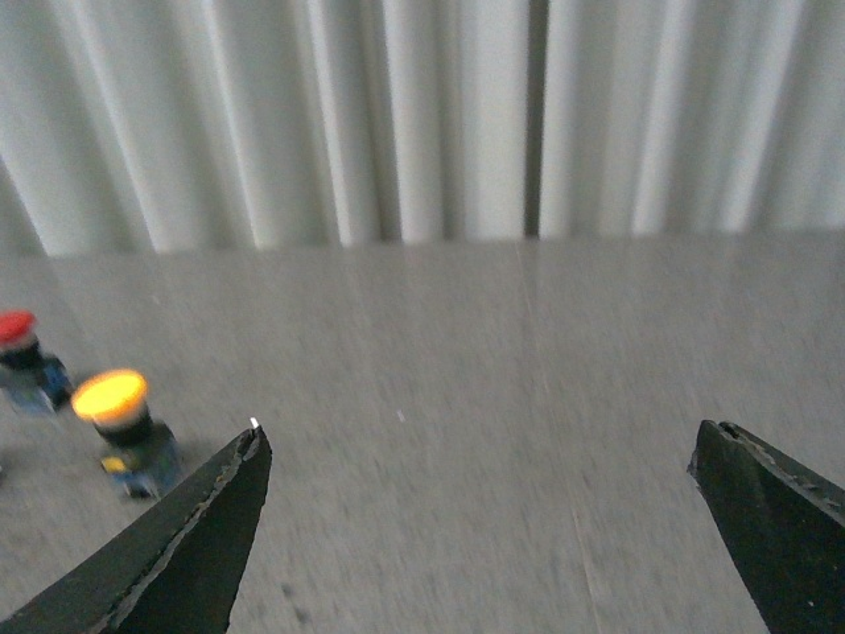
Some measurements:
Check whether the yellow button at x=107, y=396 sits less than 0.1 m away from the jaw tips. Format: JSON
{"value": false}

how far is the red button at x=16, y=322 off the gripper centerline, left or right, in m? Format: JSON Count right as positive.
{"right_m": -0.309}

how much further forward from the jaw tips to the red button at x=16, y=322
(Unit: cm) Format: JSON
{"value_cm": 25.6}

